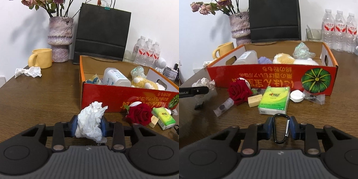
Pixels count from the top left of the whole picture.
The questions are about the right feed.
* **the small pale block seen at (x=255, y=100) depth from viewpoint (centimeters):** 21.9
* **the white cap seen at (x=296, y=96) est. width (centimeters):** 2.9
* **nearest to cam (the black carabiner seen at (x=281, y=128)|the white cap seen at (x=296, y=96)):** black carabiner
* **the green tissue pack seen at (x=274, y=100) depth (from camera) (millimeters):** 201
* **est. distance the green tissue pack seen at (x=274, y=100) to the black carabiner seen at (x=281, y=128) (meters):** 0.054
